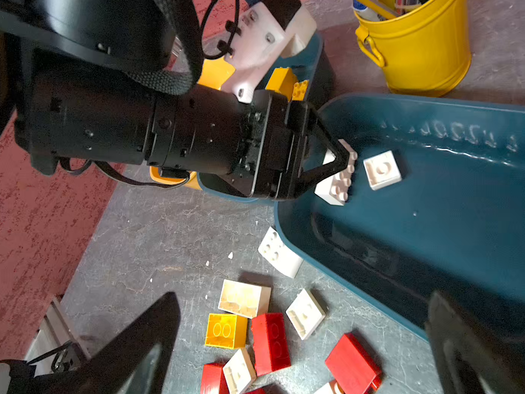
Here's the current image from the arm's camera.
- Is the red lego at pixel (267, 324) small enough across to fit a 80mm opening? Yes or no?
- yes
- Give the depth of the red lego at pixel (267, 324) relative to the camera.
- In camera coordinates, the red lego at pixel (267, 324) has a depth of 266mm.
